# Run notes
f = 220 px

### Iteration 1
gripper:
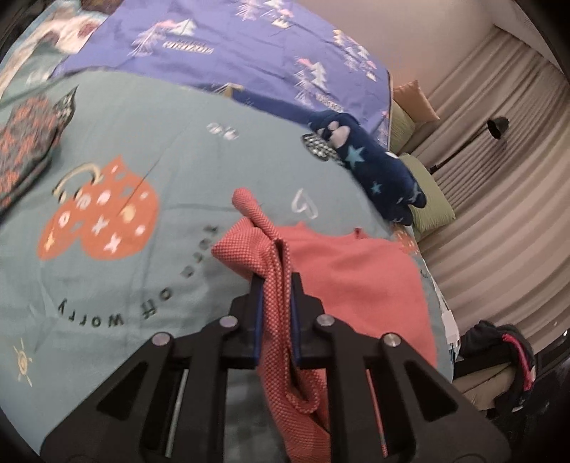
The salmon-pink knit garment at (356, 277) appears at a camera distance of 0.24 m.

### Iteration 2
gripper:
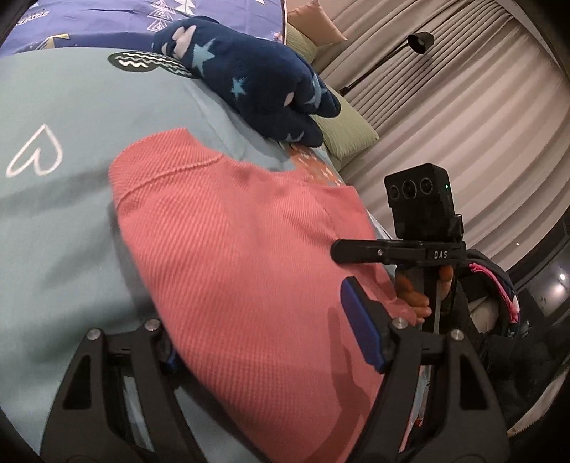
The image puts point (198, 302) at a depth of 0.07 m.
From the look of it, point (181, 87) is 0.20 m from the camera.
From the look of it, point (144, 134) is 0.13 m from the camera.
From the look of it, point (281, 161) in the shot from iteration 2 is 0.25 m from the camera.
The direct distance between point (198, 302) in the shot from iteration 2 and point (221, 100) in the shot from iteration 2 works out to 0.25 m.
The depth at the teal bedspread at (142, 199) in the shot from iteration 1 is 0.18 m.
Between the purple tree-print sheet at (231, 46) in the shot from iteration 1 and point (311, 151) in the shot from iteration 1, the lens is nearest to point (311, 151) in the shot from iteration 1.
